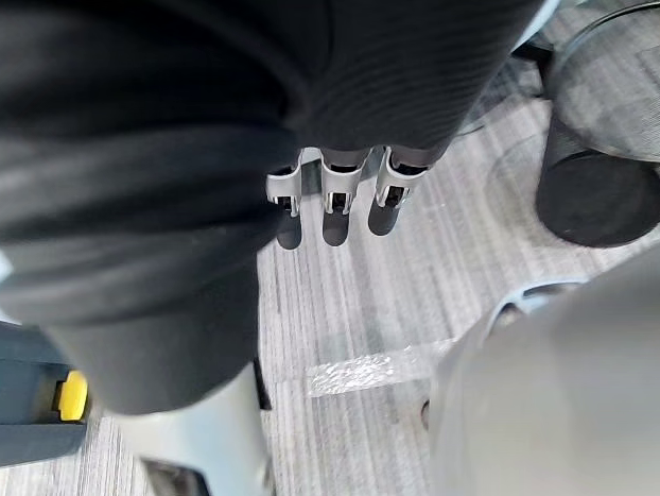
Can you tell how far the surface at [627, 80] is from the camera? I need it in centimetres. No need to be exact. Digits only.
57

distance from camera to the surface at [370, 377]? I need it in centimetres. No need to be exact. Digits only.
56

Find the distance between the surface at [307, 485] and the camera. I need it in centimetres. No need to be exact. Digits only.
54

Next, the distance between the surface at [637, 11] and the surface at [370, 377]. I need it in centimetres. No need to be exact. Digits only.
84

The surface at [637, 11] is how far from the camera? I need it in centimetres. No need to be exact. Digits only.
61

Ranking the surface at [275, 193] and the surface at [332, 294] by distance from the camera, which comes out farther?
surface at [332, 294]

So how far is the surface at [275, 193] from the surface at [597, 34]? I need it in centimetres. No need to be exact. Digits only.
83

